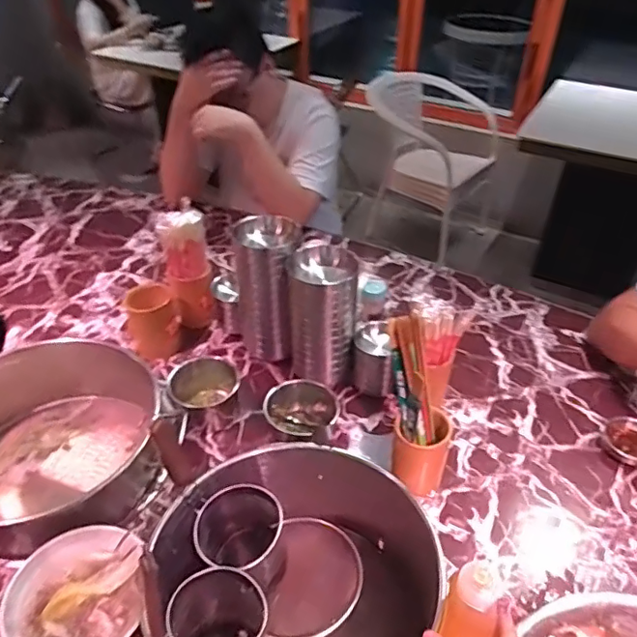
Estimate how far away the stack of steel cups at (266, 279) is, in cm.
100.9
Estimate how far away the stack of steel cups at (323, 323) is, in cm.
96.5
